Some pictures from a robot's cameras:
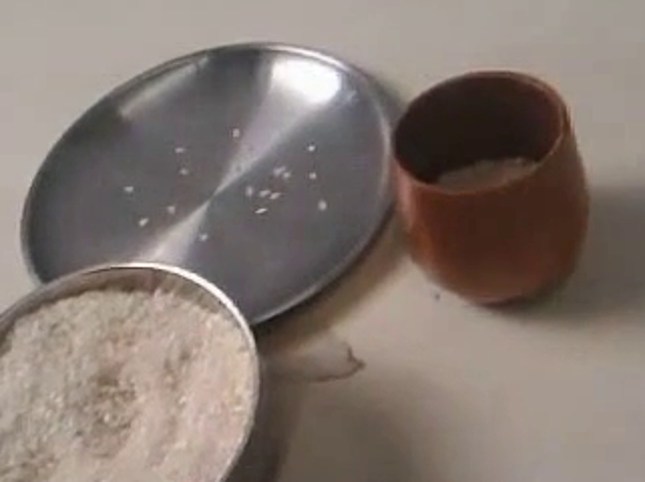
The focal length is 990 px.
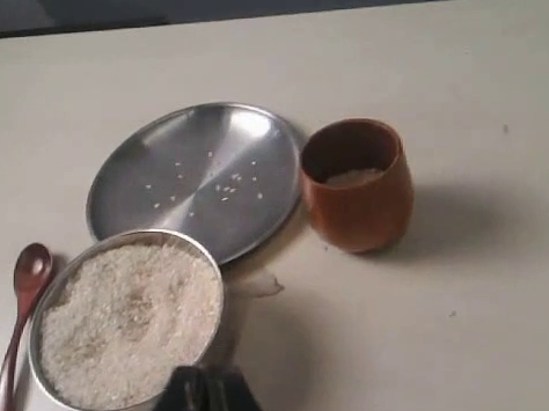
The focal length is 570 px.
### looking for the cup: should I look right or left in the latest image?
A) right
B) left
A

